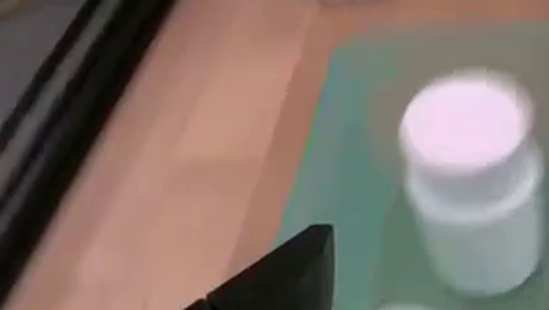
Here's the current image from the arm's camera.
Depth to pixel (292, 109), please. Answer in centimetres. Tell me briefly.

In this image, the depth of pixel (292, 109) is roughly 29.3 cm.

Between pixel (179, 157) and pixel (21, 15), how far is it (centimetres)? Tell me briefly.

Pixel (21, 15) and pixel (179, 157) sit about 219.0 cm from each other.

How much is the distance from pixel (21, 262) to pixel (514, 286) (centimetres)? Tell me briefly.

Going straight from pixel (21, 262) to pixel (514, 286) covers 21.2 cm.

Does the gap between the lens and pixel (21, 15) exceed 170 cm?

yep

Estimate depth: pixel (179, 157). Answer in centimetres. Tell me briefly.

The range from the camera to pixel (179, 157) is 29.8 cm.

If you measured from the camera, would pixel (514, 286) or pixel (441, 107) be closer? Tell me briefly.

Comparing pixel (514, 286) with pixel (441, 107), the nearer to the camera is pixel (441, 107).

What is the depth value of pixel (21, 262) (centimetres)? Tell me briefly.

Pixel (21, 262) lies at roughly 28.5 cm from the camera.

Pixel (448, 85): more than 7 cm from the lens or not?

yep

